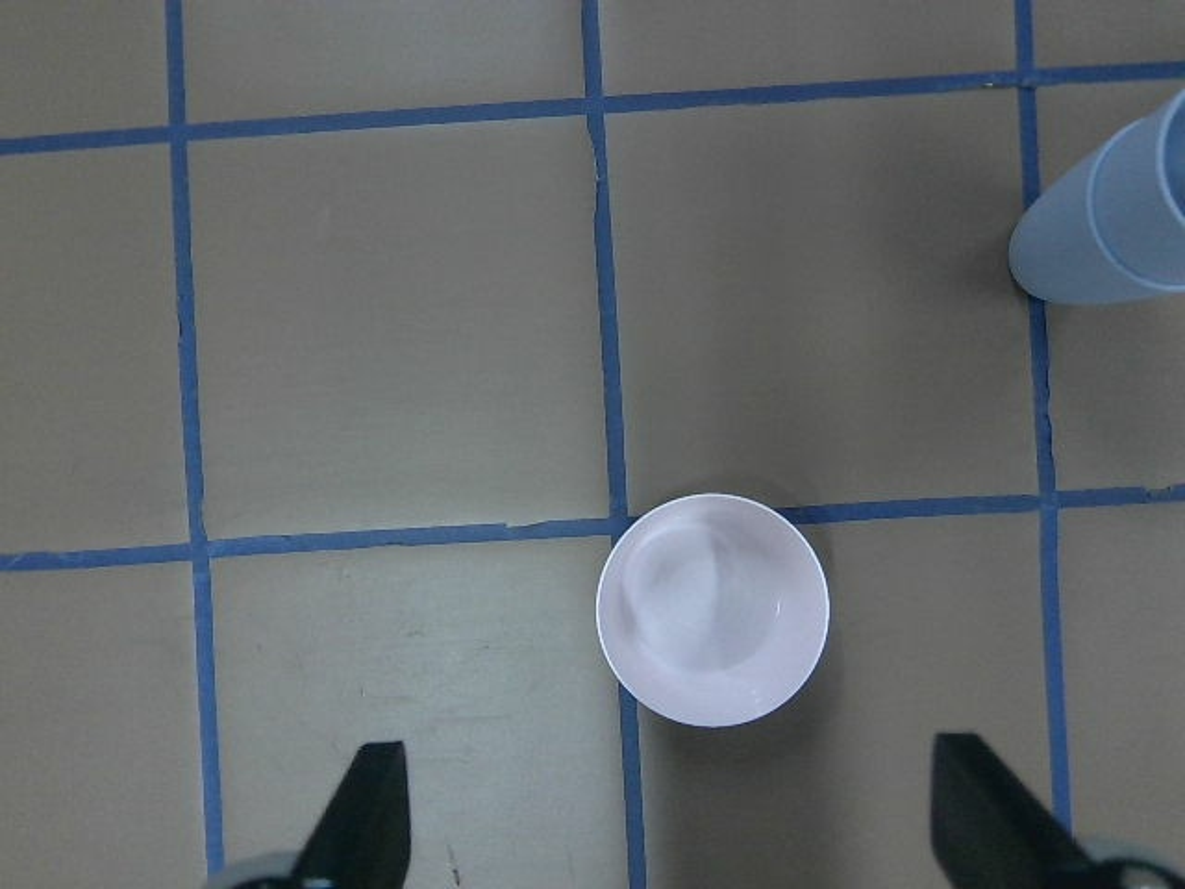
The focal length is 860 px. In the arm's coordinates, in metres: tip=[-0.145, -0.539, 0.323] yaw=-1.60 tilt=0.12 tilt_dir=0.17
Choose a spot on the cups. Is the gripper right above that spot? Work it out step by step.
Cups: at (1111, 213)
Spot straight below the gripper: (634, 556)
Error right in the image ≈ 0.209 m
Error up in the image ≈ 0.160 m
Image right, in the arm's axes = (cos(yaw), sin(yaw)) = (cos(-1.60), sin(-1.60)) = (-0.029, -1.000)
Image up, in the arm's axes = (-sin(yaw), cos(yaw)) = (1.000, -0.029)
Move = error right × image right + error up × image up = 0.209 × (-0.029, -1.000) + 0.160 × (1.000, -0.029) = (0.154, -0.214) m
Goal = tip + move = (-0.145, -0.539) + (0.154, -0.214) = (0.009, -0.753) m
Length of the move = √(0.154² + (-0.214)²) = 0.264 m
Lined up (within 0.02 m)? 0.264 ≥ 0.02, so no
